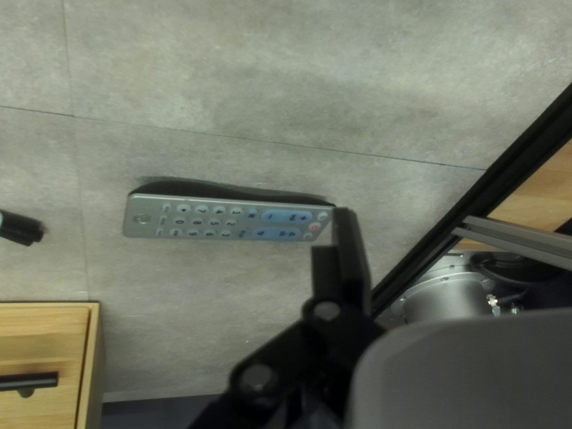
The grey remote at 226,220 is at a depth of 33 cm.
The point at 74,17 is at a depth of 22 cm.
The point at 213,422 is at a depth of 9 cm.
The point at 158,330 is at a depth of 54 cm.
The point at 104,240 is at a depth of 37 cm.
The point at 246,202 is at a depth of 32 cm.
